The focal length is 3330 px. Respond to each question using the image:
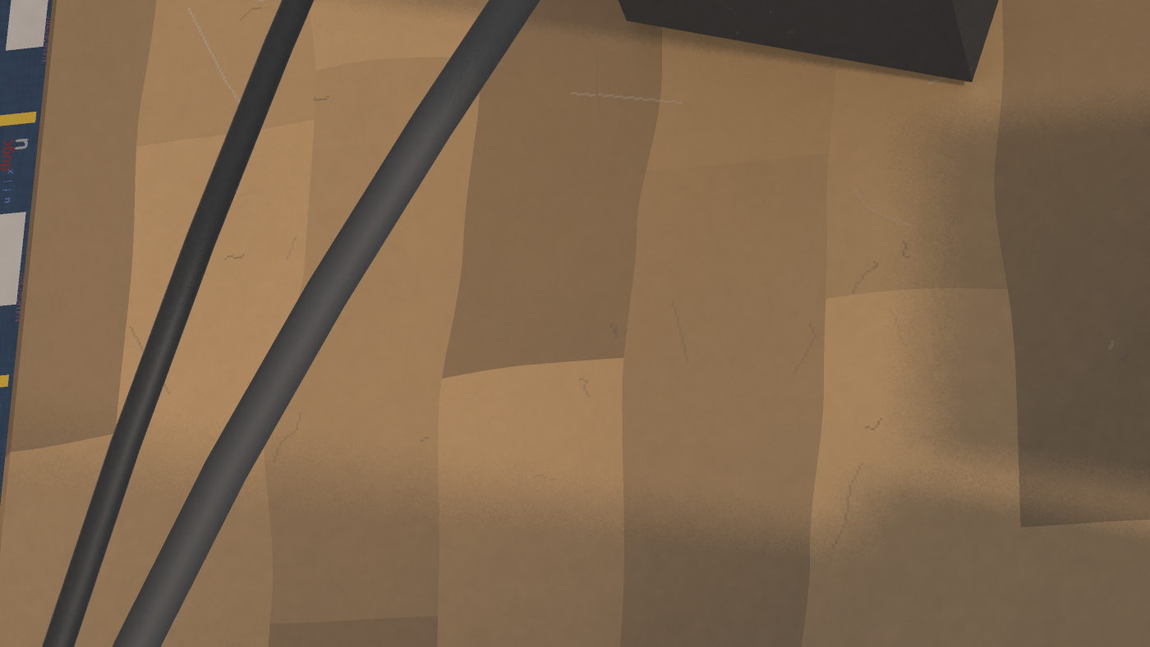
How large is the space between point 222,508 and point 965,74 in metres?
0.351

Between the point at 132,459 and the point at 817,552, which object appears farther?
the point at 817,552

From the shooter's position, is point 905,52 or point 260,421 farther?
point 905,52

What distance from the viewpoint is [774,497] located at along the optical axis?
0.676 metres

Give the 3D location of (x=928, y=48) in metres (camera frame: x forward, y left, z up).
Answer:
(0.698, -0.074, 0.058)

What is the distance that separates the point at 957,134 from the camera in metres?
0.703

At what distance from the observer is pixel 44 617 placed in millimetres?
702

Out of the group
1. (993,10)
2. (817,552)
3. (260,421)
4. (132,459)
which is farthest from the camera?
(993,10)

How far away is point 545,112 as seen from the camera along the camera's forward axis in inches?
28.71

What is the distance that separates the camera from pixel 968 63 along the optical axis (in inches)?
27.57

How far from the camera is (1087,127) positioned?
0.697 m

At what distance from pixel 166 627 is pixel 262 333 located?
0.337 metres

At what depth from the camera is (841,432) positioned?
679 mm

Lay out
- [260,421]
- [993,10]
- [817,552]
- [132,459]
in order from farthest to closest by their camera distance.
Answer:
[993,10] → [817,552] → [132,459] → [260,421]

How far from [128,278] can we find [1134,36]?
0.225 metres

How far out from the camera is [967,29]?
693 mm

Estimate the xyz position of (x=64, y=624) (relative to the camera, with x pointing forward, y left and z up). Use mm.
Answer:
(442, 68, -40)

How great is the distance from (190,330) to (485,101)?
0.082 metres

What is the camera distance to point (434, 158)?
38.9 cm

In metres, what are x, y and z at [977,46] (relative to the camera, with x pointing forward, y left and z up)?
(0.704, -0.085, 0.059)

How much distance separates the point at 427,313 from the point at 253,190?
0.054 meters
